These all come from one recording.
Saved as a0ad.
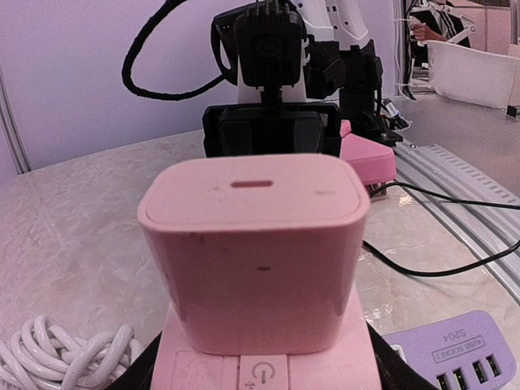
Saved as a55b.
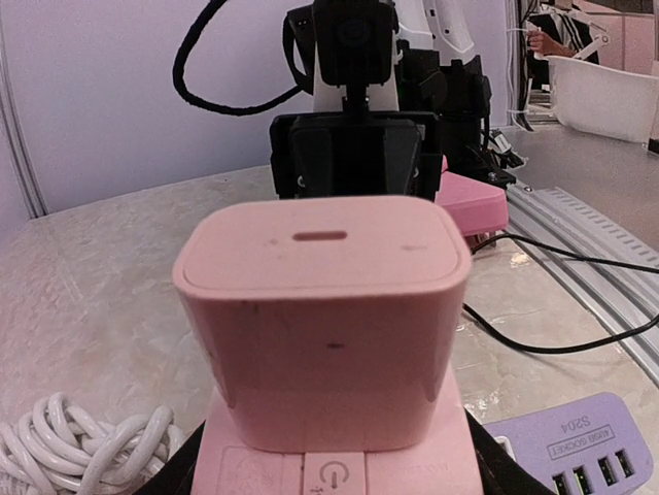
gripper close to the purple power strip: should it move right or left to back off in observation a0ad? left
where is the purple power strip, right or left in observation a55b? right
